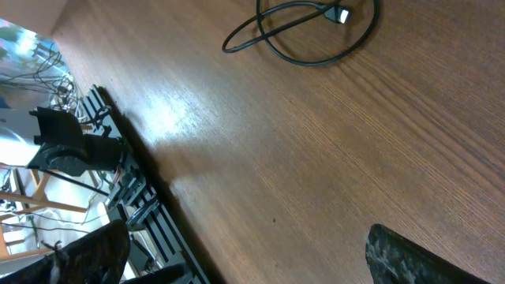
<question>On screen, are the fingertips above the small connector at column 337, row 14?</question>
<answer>No.</answer>
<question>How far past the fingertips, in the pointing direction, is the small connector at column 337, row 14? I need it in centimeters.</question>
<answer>The small connector at column 337, row 14 is 30.3 cm ahead.</answer>
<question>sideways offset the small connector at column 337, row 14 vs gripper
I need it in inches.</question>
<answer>4.4 in right, approximately.</answer>
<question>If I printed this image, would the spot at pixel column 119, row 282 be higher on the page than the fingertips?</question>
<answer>No.</answer>
